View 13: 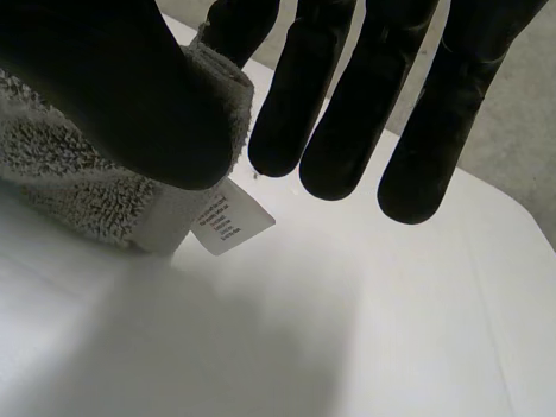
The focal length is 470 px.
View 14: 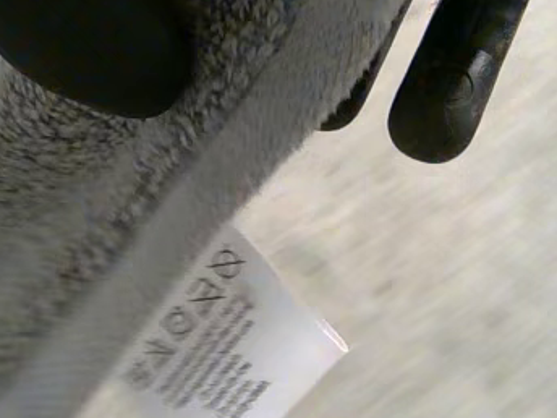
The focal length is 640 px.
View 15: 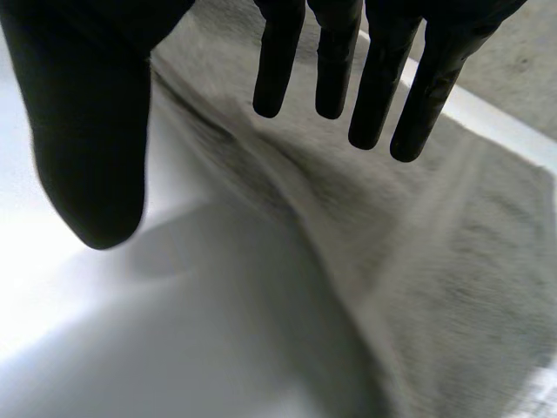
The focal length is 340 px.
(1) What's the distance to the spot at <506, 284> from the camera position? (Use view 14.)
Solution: 605 mm, roughly.
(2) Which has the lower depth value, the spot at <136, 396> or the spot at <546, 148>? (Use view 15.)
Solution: The closer one is the spot at <136, 396>.
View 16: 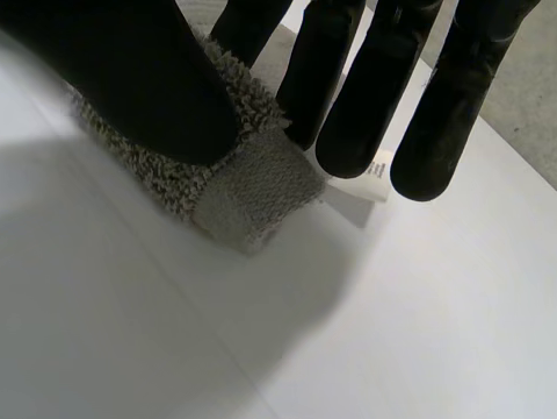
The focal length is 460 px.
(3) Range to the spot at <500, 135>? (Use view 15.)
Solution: The camera is 506 mm from the spot at <500, 135>.
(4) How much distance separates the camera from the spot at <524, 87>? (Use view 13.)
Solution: Roughly 598 mm.
